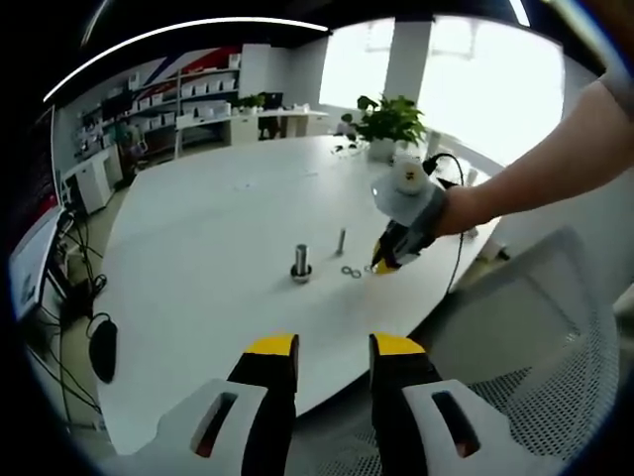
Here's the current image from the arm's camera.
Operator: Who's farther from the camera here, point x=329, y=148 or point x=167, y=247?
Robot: Point x=329, y=148.
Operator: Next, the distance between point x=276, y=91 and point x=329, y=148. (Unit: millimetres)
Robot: 5052 millimetres.
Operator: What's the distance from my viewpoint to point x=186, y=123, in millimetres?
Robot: 1978 millimetres.
